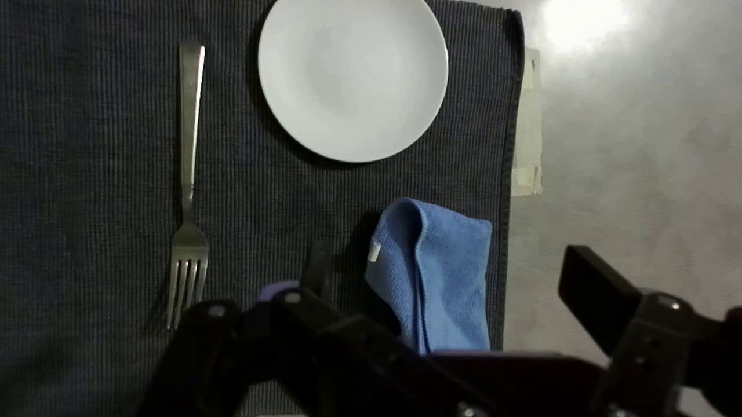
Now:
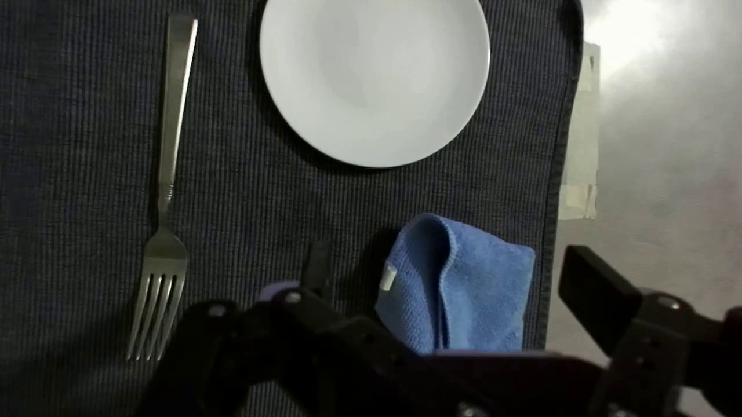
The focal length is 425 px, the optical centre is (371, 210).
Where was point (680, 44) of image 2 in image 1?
[605, 45]
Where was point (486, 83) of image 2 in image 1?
[447, 87]
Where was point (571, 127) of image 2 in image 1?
[519, 120]
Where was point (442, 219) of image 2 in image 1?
[415, 201]
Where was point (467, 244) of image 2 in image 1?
[436, 220]
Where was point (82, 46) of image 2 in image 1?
[108, 74]
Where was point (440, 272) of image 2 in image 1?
[415, 244]
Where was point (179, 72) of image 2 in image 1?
[192, 92]
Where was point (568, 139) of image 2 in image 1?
[517, 129]
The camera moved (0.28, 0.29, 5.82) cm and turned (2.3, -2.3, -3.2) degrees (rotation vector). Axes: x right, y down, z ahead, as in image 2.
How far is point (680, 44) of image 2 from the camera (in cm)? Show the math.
In image 1: (605, 45)
Lens distortion: small
With the camera's turn undone = (605, 45) rotated by (-2.3, 2.3, 3.2) degrees = (633, 75)
Parallax in x = 633 − 680 = -47 px
Pixels from centre = 633 − 371 = 262 px
Depth = (focal length × move right − pixels from centre × move ahead) ÷ parallax = (425 × 0.28 − 262 × 5.82) ÷ (-47) = (119 − 1524.84) ÷ (-47) = -1405.84 ÷ (-47) = 29.9 cm
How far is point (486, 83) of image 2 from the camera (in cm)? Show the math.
In image 1: (447, 87)
Lens distortion: small
With the camera's turn undone = (447, 87) rotated by (-2.3, 2.3, 3.2) degrees = (470, 109)
Parallax in y = 109 − 83 = 26 px
Pixels from centre = 109 − 210 = -101 px
Depth = (focal length × move down − pixels from centre × move ahead) ÷ parallax = (425 × 0.29 − (-101) × 5.82) ÷ 26 = (123.25 − (-587.82)) ÷ 26 = 711.07 ÷ 26 = 27.3 cm
